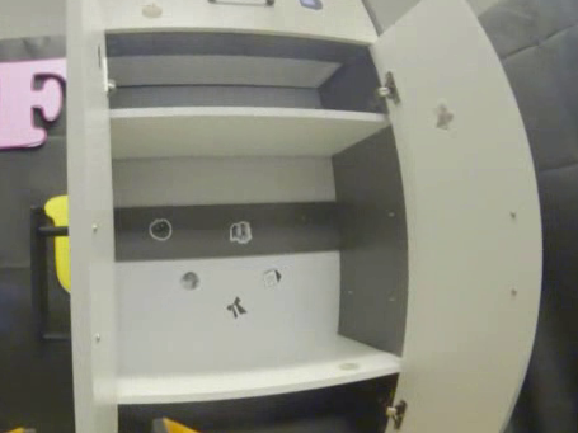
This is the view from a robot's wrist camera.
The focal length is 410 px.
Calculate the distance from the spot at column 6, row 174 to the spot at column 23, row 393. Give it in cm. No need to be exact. 62
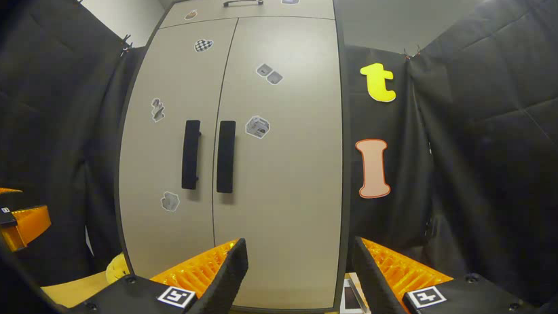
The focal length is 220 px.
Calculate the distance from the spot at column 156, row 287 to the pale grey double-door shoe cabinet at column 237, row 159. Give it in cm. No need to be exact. 34
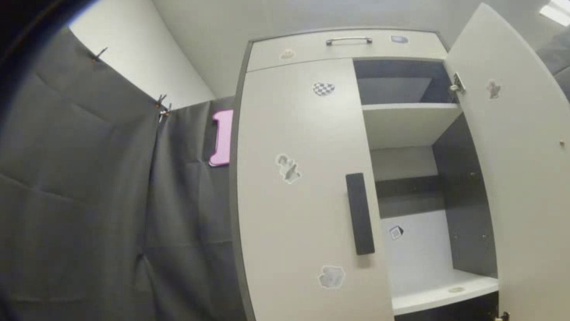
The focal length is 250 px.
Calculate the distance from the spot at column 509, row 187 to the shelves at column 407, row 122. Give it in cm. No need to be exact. 31
